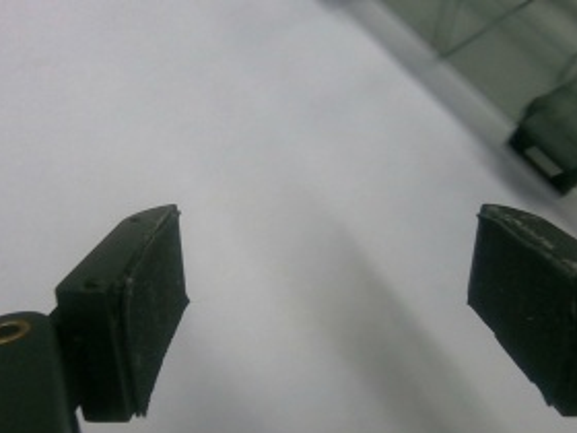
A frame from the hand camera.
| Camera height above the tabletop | 148 millimeters. |
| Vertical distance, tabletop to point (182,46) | 0 millimeters. |
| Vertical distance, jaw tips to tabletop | 39 millimeters. |
